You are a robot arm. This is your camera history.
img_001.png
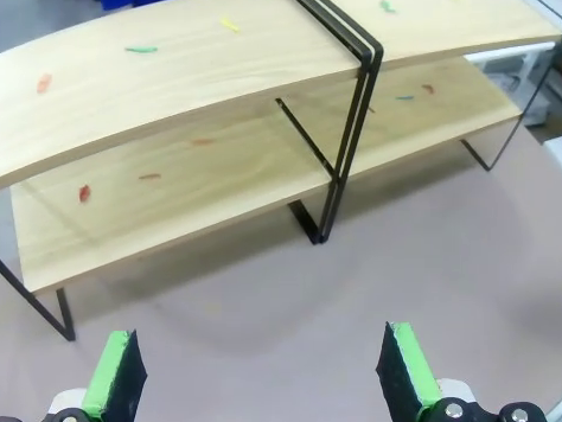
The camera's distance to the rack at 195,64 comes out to 15.1 in.
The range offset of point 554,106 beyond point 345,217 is 59.0 in.
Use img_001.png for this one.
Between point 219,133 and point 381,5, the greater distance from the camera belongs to point 219,133.
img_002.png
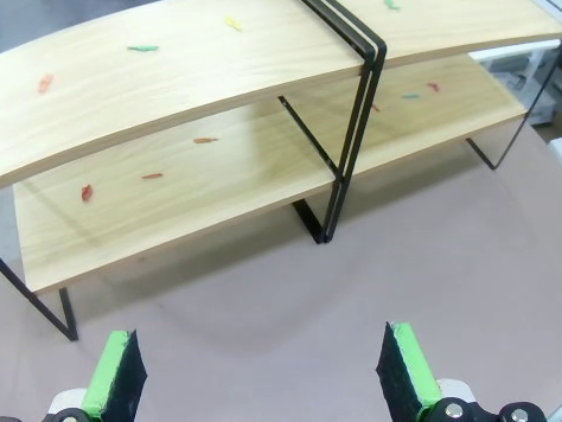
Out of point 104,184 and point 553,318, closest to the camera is point 104,184.
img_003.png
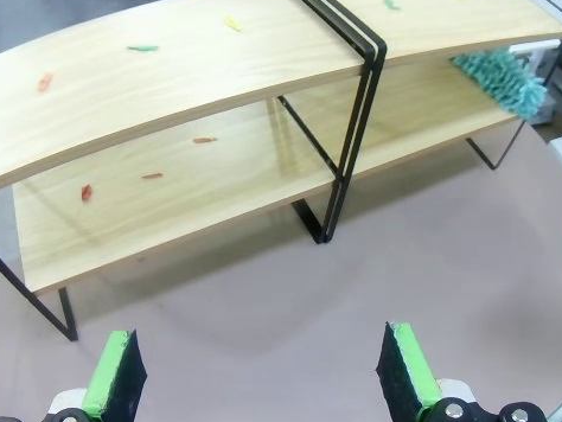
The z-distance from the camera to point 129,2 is 89.2 in.
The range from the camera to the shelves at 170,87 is 14.2 in.
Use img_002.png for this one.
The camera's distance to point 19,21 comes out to 85.8 in.
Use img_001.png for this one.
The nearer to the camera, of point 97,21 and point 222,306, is point 97,21.
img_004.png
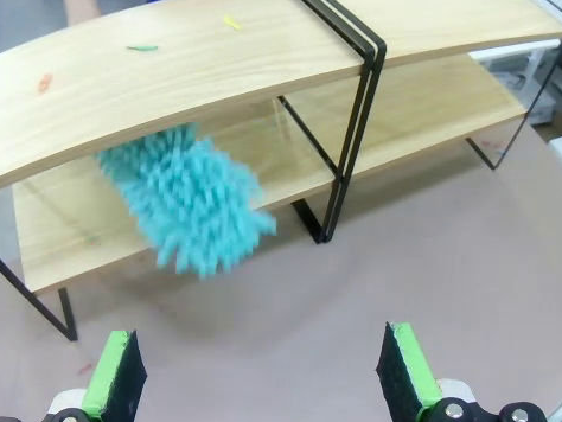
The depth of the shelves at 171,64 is 14.9 in.
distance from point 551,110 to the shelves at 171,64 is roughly 96.7 in
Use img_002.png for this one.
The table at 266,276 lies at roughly 25.1 in from the camera.
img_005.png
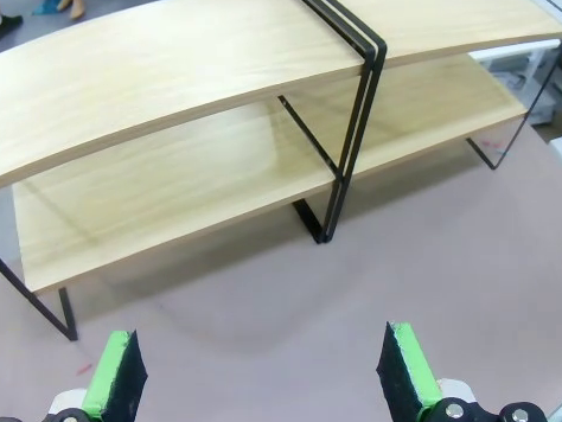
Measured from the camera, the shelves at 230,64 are 15.0 in away.
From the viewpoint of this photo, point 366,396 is 21.6 in away.
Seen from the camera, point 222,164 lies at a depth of 21.5 in.
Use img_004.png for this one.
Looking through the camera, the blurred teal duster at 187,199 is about 15.9 in away.
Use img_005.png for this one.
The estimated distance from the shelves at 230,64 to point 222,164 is 7.3 in.
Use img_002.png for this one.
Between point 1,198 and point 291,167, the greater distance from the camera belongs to point 1,198.
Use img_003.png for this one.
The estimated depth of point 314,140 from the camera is 22.8 in.
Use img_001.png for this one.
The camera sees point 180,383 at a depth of 21.4 in.
